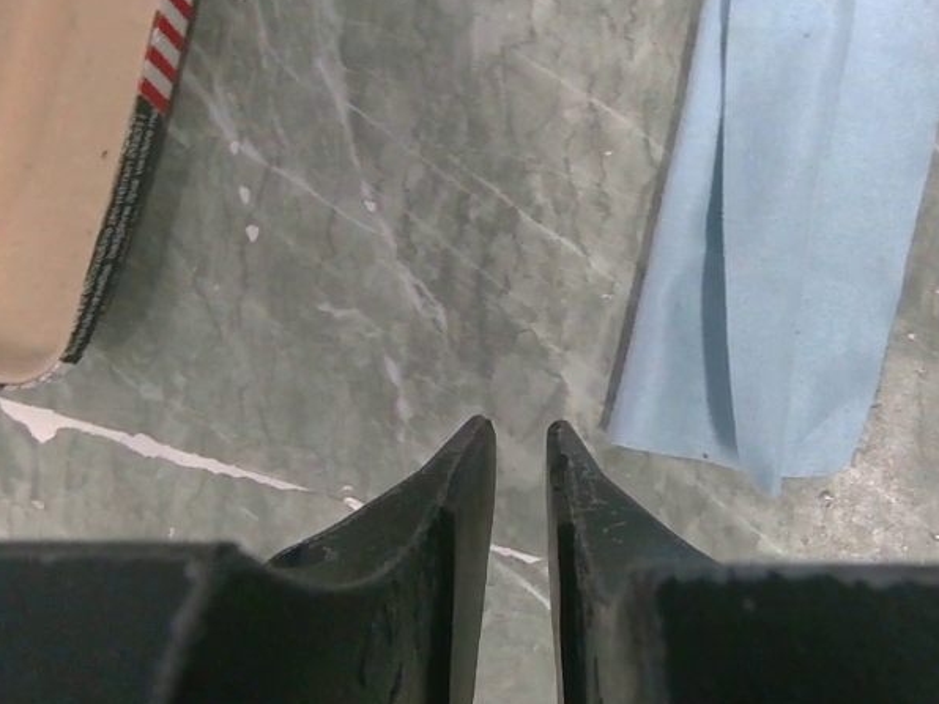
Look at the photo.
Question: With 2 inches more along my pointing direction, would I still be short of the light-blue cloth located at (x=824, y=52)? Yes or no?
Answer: Yes.

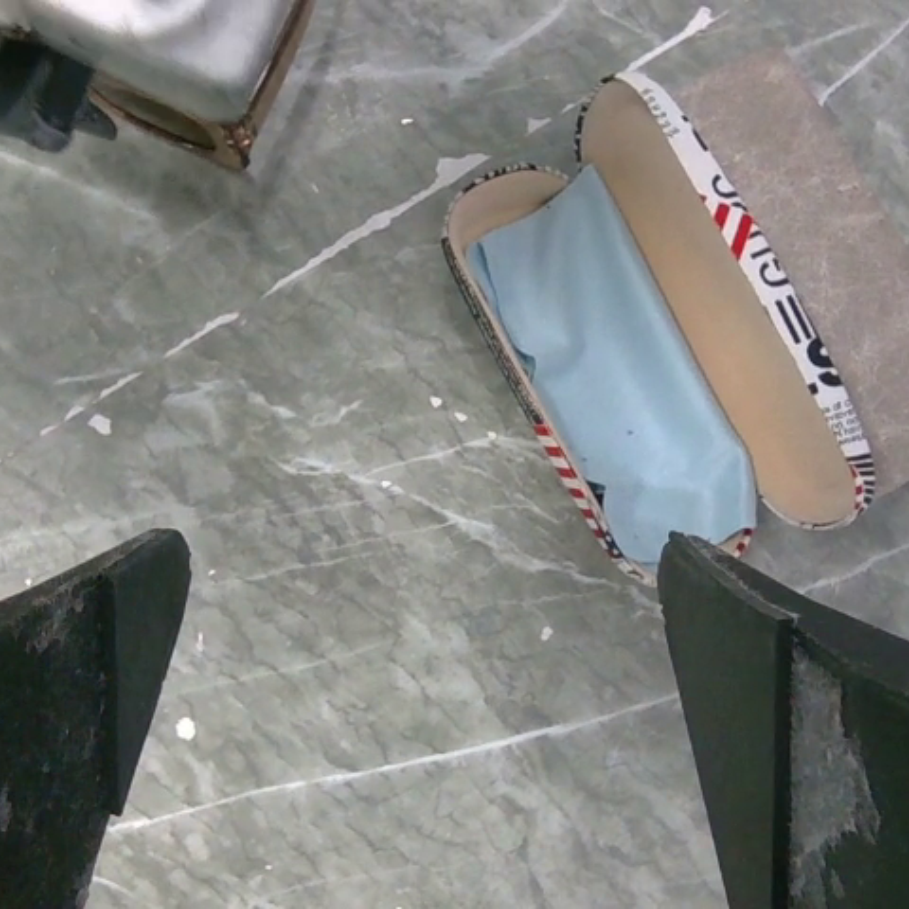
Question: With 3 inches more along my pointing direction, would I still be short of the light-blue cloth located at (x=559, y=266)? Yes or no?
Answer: Yes.

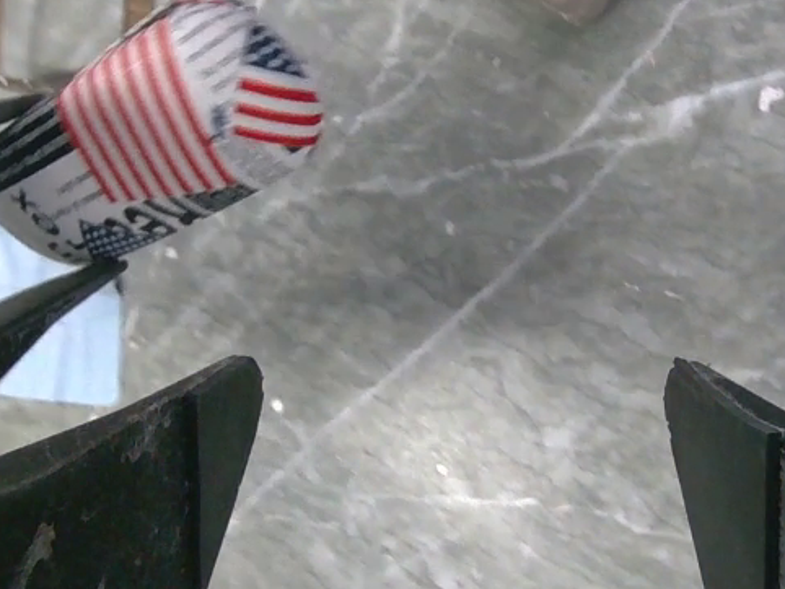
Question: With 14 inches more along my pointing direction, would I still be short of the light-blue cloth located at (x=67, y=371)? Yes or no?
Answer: No.

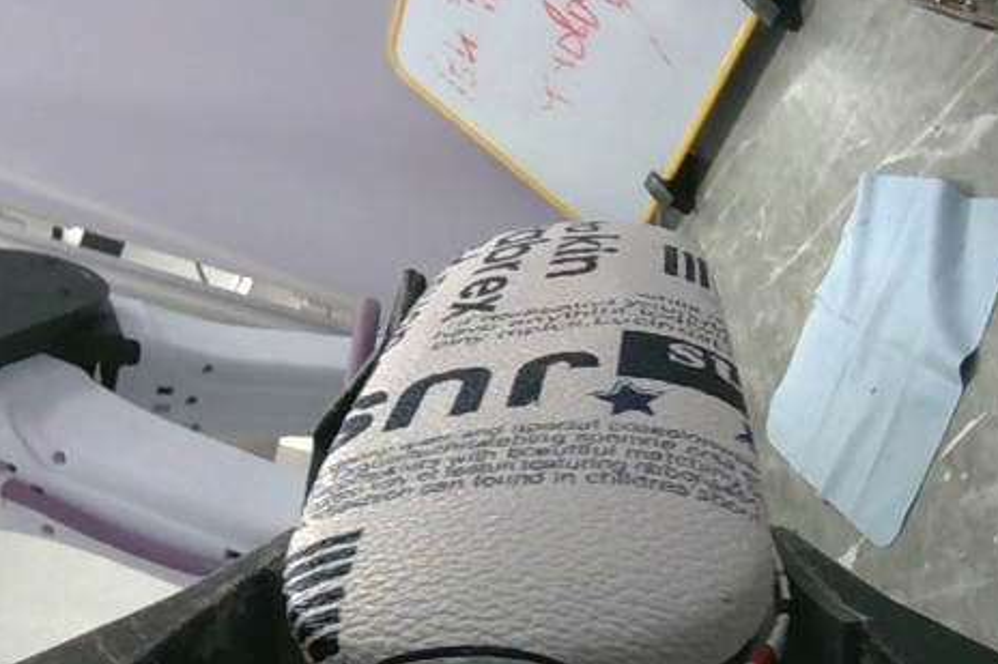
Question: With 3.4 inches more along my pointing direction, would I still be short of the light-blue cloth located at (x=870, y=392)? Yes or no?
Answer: Yes.

